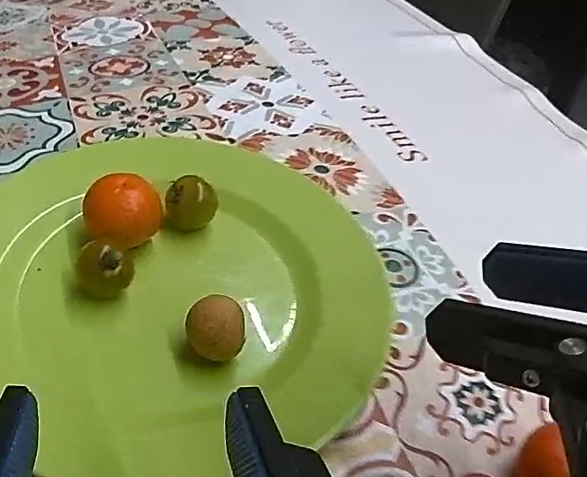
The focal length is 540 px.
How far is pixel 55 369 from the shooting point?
20.8 centimetres

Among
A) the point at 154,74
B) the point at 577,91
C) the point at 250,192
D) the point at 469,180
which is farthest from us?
the point at 577,91

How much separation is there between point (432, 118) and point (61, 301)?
0.34 metres

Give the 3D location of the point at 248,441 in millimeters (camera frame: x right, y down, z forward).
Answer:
(-8, 40, 103)

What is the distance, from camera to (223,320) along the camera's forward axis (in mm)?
219

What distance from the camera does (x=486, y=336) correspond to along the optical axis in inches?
5.43

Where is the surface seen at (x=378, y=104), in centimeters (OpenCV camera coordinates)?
(7.6, -11.2, 45.3)

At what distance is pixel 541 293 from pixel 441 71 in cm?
43.0

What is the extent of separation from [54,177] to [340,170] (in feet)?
0.61

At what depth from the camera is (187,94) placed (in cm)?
41.3

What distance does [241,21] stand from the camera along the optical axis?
55.6 centimetres

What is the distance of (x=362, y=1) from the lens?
27.18 inches

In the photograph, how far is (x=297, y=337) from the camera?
0.25 metres

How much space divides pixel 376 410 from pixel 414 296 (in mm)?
77

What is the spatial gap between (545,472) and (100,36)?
508 millimetres

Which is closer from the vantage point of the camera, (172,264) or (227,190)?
(172,264)

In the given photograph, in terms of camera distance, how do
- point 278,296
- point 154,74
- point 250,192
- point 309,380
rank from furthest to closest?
point 154,74
point 250,192
point 278,296
point 309,380

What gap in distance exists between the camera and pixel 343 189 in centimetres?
35.0

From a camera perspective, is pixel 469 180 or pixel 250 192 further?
pixel 469 180

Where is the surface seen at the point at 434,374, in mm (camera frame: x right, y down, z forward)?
(72, 64, 255)

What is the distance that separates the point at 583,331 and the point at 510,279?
5.2cm

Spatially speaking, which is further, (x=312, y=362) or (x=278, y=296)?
(x=278, y=296)

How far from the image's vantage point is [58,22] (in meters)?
0.51
